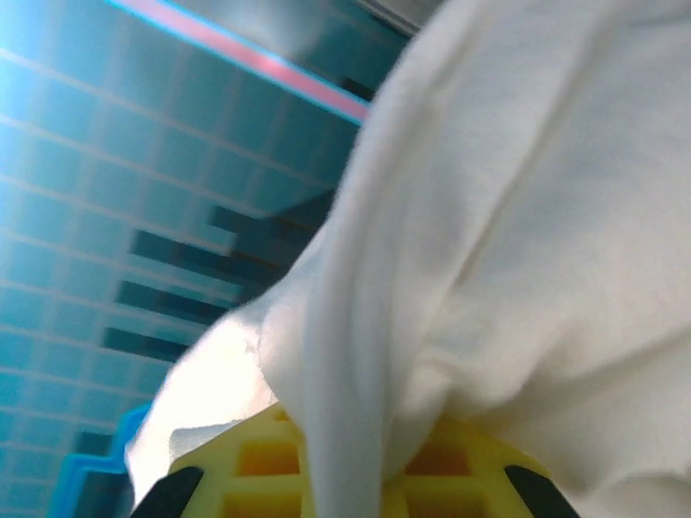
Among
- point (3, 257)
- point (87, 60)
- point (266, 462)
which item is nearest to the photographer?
point (266, 462)

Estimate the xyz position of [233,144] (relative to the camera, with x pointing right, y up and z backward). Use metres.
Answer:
(-0.078, 0.082, -0.290)

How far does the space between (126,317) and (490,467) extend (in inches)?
12.76

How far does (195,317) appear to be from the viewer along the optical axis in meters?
0.34

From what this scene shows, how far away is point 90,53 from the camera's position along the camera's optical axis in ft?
0.82

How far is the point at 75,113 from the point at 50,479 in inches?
12.42

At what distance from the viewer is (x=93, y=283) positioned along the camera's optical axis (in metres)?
0.31

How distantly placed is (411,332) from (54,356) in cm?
35.2

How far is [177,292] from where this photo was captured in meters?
0.33

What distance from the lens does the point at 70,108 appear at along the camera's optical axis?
26.0 centimetres

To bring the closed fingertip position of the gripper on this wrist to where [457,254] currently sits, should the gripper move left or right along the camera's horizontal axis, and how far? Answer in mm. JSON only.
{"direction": "right", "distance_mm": 18}

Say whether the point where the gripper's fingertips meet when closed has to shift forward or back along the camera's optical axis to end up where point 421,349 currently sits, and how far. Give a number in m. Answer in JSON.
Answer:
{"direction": "back", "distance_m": 0.022}

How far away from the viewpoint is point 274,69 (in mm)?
276

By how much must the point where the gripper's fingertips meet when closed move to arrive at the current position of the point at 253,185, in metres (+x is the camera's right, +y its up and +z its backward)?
(-0.069, 0.091, -0.212)

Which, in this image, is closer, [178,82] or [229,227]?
[178,82]

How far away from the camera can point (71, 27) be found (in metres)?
0.24

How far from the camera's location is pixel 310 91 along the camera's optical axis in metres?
0.29

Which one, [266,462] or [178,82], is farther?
[178,82]

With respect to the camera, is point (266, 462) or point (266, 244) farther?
point (266, 244)

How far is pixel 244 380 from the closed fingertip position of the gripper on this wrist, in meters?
0.05

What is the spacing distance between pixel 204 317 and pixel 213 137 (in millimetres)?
141

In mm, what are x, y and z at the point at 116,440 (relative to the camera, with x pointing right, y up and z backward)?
(-202, -155, -366)

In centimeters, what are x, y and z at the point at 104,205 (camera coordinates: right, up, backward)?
(-16.7, 4.0, -28.8)

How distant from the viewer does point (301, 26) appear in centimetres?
26.9

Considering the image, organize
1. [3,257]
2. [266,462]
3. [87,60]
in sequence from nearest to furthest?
[266,462], [87,60], [3,257]

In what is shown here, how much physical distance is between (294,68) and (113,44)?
0.357 feet

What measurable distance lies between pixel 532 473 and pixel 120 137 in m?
0.30
